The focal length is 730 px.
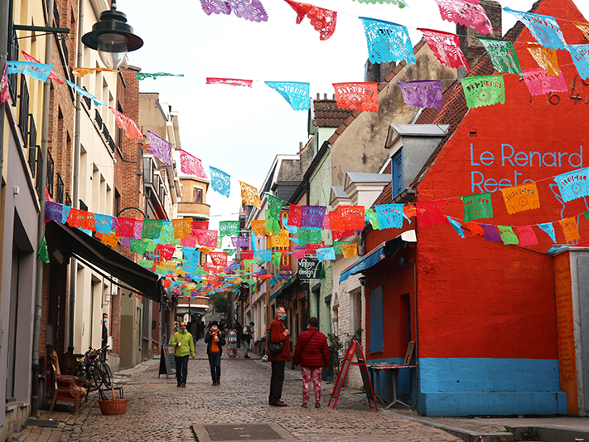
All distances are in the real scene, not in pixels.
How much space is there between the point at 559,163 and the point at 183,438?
9.06 meters

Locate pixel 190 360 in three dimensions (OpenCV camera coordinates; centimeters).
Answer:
(-507, 682, 3590)

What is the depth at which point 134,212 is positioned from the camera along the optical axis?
30472 millimetres

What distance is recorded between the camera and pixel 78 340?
18935mm

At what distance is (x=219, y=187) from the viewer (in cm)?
1477

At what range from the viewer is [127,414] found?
12.8 metres

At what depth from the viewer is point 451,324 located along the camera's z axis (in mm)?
13720

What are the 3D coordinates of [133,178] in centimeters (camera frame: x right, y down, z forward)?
(-662, -174, 3021)

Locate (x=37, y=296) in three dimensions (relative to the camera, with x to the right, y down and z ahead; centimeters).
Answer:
(-418, 123, 1194)

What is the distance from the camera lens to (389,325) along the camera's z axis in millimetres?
15904

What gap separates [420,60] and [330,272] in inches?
287

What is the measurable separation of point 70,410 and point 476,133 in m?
9.13

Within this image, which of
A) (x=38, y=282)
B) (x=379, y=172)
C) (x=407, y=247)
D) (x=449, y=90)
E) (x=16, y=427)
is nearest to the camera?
(x=16, y=427)

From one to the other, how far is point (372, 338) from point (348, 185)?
14.3 feet

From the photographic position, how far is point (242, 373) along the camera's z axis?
26.0m

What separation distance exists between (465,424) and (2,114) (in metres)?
8.14

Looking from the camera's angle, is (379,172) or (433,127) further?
(379,172)

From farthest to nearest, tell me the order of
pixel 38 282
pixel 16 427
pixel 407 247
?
1. pixel 407 247
2. pixel 38 282
3. pixel 16 427

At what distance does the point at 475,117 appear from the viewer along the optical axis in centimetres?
1437

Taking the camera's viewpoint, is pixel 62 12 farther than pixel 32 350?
Yes

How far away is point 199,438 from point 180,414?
133 inches

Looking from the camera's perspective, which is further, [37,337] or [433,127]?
[433,127]

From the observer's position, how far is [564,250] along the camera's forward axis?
13514mm
